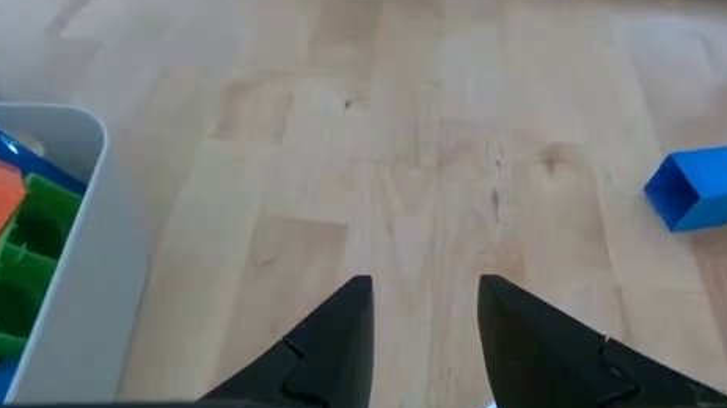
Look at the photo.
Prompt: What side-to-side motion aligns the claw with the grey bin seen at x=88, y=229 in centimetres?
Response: left: 10.8

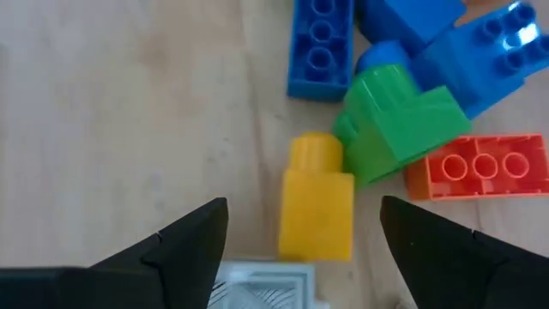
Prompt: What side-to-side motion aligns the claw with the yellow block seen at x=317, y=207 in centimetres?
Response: right: 0.8

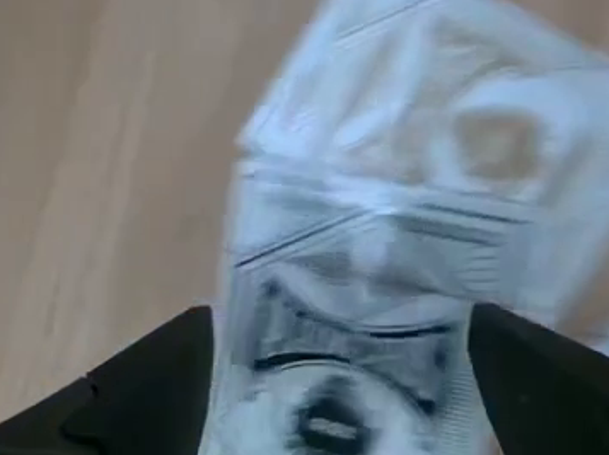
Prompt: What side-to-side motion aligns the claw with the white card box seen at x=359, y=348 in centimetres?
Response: right: 0.6

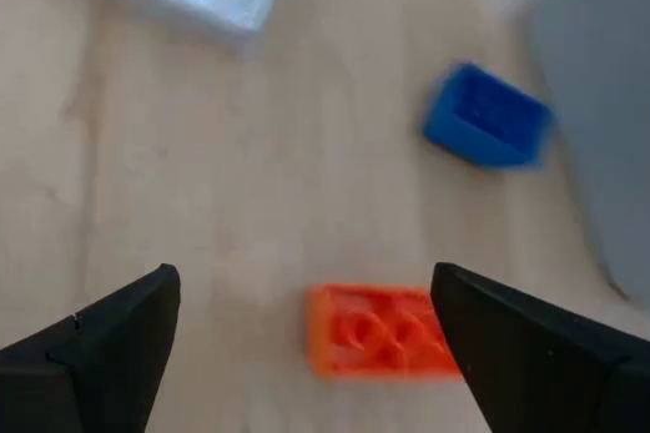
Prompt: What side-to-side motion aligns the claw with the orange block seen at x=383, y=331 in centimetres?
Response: right: 3.1

